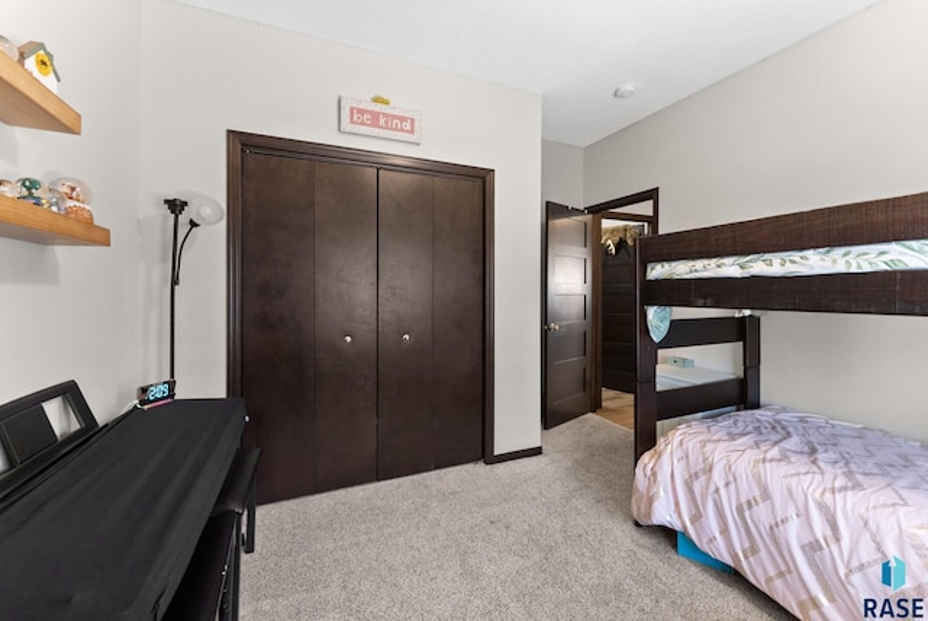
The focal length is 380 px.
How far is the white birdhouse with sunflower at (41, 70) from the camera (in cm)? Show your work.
Endpoints: (20, 44), (60, 81)
Actual size ≈ 14.3 cm
Size in the image = √((60 − 20)² + (81 − 44)²) = 54 px
Distance = focal length × actual size ÷ size in the image = 380 × 14.3 ÷ 54 = 100.6 cm
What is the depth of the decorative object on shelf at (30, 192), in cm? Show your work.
Endpoints: (17, 192), (46, 192)
Actual size ≈ 7.7 cm
Size in the image = 46 − 17 = 29 px
Distance = focal length × actual size ÷ size in the image = 380 × 7.7 ÷ 29 = 100.9 cm
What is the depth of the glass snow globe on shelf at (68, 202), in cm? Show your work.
Endpoints: (71, 177), (71, 217)
Actual size ≈ 12.4 cm
Size in the image = 217 − 177 = 40 px
Distance = focal length × actual size ÷ size in the image = 380 × 12.4 ÷ 40 = 117.8 cm
